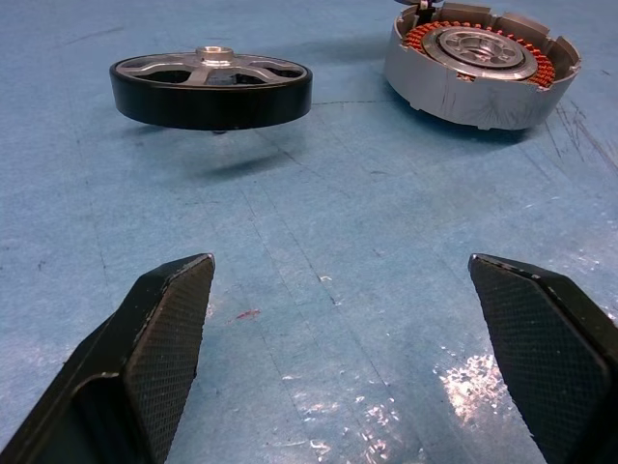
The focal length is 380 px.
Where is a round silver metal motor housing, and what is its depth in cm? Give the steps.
Pixel: (468, 81)
Endpoints: (389, 45), (566, 88)
Size in the image = √((566 - 389)² + (88 - 45)²) = 182 px
True size ≈ 8.8 cm
Distance = focal length × true size / size in the image = 380 × 8.8 / 182 = 18.4 cm
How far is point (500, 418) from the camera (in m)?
0.107
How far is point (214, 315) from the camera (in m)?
0.121
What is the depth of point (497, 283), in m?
0.089
